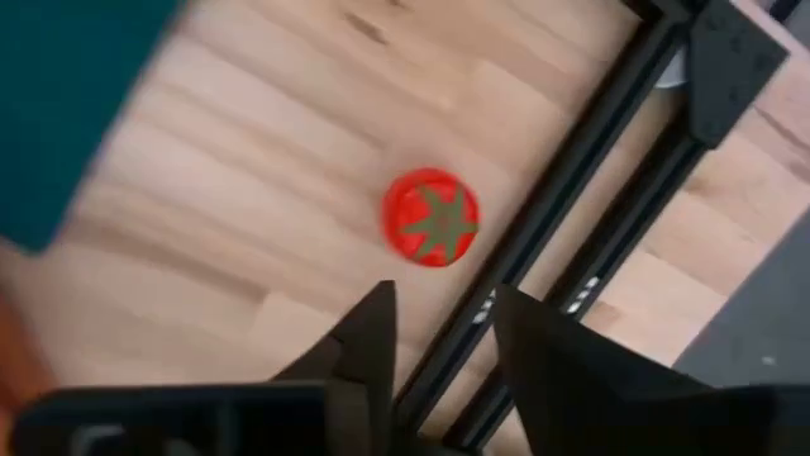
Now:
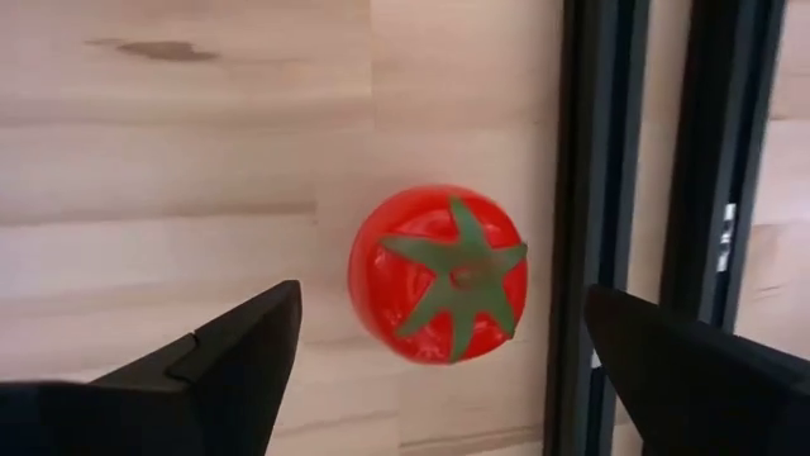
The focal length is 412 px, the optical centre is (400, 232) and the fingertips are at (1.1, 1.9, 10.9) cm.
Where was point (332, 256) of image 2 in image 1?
[380, 179]
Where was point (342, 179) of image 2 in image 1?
[408, 142]
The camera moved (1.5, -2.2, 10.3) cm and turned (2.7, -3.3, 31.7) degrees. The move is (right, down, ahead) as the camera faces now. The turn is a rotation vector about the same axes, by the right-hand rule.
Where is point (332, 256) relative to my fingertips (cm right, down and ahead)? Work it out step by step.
In image 1: (380, 179)
Lens distortion: small
Corrected for the turn = (380, 179) rotated by (-2.7, 3.3, -31.7) degrees = (383, 210)
Disparity in x = 383 - 332 = 51 px
Pixels from centre = 383 - 400 = -17 px
Depth = (focal length * move right - pixels from centre * move ahead) / disparity = (412 * 1.5 - (-17) * 10.3) / 51 = (618 - (-175.1)) / 51 = 793.1 / 51 = 15.6 cm
Right of the camera = (x - centre x) * depth / focal length = (332 - 400) * 15.6 / 412 = -2.6 cm
Down from the camera = (y - centre y) * depth / focal length = (256 - 232) * 15.6 / 412 = 0.9 cm
From the fingertips = (right, down, depth) - fingertips = (-2.6, 0.9, 15.6) - (1.1, 1.9, 10.9) = (-3.7, -1.0, 4.7) cm
Between the fingers? no
